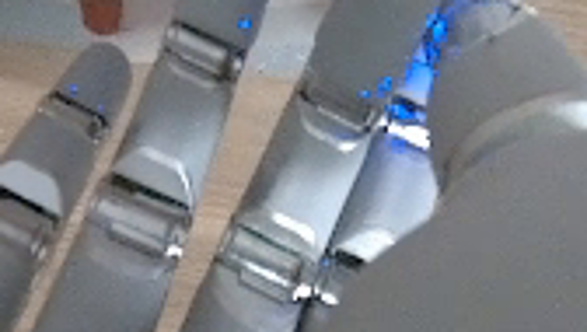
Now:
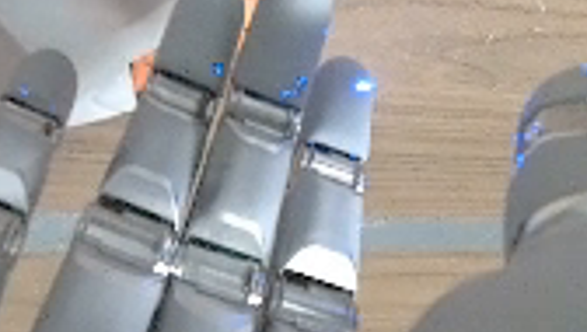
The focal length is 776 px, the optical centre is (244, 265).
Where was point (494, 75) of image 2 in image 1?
out of view
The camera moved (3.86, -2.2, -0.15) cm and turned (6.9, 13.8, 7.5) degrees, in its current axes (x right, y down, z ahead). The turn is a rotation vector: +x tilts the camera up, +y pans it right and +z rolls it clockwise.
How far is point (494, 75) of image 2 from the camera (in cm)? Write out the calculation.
Match in image 1: out of view, so can't triangulate
Depth by eye ≈ 31.7 cm
